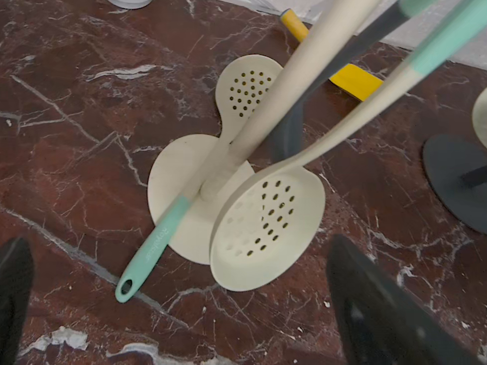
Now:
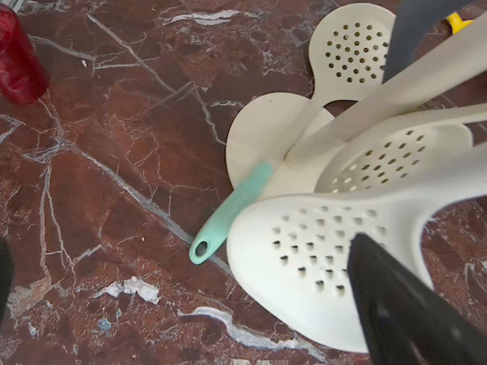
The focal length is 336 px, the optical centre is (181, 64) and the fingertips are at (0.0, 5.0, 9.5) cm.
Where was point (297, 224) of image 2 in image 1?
[211, 252]
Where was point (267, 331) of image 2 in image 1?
[190, 355]
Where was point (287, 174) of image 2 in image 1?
[201, 206]
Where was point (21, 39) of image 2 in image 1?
out of view
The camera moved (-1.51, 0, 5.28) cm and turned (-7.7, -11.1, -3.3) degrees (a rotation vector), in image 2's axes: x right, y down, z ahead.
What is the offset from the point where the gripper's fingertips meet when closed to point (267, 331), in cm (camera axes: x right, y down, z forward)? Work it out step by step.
Same point in image 1: (190, 355)
Lens distortion: small
With the camera's turn undone = (190, 355) rotated by (7.7, 11.1, 3.3) degrees = (238, 290)
Parallax in y = 290 - 331 = -41 px
Pixels from centre = 290 - 64 = 226 px
Depth = (focal length · move down - pixels from centre · move ahead) / parallax = (336 · 0 - 226 · 5.28) / (-41) = (0 - 1193.28) / (-41) = -1193.28 / (-41) = 29.1 cm
Right of the camera ≈ 7.4 cm
Down from the camera ≈ 21.7 cm
From the fingertips = (right, down, depth) - fingertips = (7.4, 21.7, 29.1) - (0.0, 5.0, 9.5) = (7.4, 16.7, 19.6) cm
Between the fingers? no
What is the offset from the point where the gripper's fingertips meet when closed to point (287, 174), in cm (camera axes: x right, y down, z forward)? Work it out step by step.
Same point in image 1: (201, 206)
Lens distortion: small
With the camera's turn undone = (201, 206) rotated by (7.7, 11.1, 3.3) degrees = (259, 161)
Parallax in x = 259 - 287 = -28 px
Pixels from centre = 259 - 181 = 78 px
Depth = (focal length · move right - pixels from centre · move ahead) / parallax = (336 · (-1.51) - 78 · 5.28) / (-28) = (-507.36 - 411.84) / (-28) = -919.2 / (-28) = 32.8 cm
Right of the camera ≈ 10.4 cm
Down from the camera ≈ 10.1 cm
From the fingertips = (right, down, depth) - fingertips = (10.4, 10.1, 32.8) - (0.0, 5.0, 9.5) = (10.4, 5.1, 23.3) cm
Between the fingers? no
